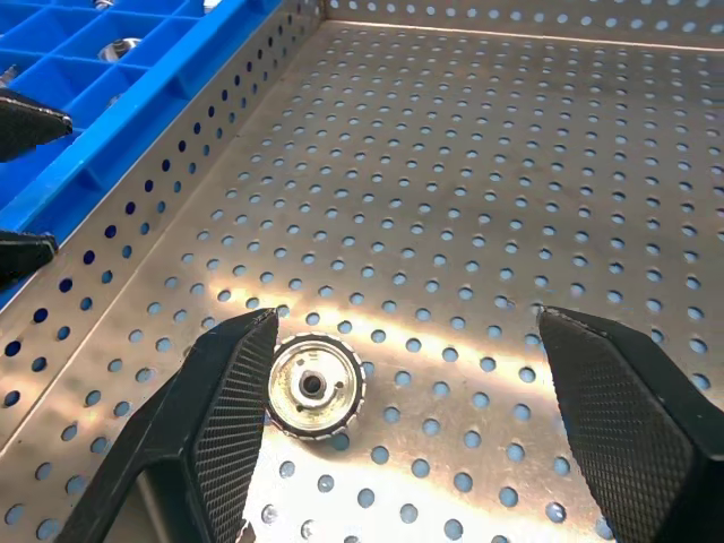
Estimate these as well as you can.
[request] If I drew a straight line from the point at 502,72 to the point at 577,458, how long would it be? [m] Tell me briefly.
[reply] They're about 0.314m apart.
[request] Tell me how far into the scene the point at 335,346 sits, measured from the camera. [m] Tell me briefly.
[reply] I'd say 0.201m.
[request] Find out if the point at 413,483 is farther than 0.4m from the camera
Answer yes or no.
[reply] no
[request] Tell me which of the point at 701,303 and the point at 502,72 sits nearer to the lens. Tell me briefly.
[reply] The point at 701,303.
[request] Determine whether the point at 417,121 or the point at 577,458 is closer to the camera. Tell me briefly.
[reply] The point at 577,458 is closer to the camera.
